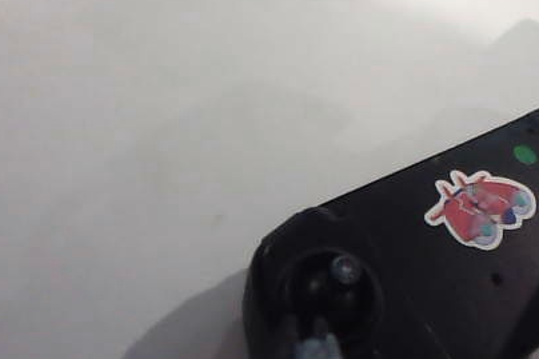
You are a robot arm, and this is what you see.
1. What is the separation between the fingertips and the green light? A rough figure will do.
192mm
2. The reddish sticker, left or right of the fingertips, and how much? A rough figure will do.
Right: 55mm
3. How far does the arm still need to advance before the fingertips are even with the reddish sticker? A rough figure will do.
126mm
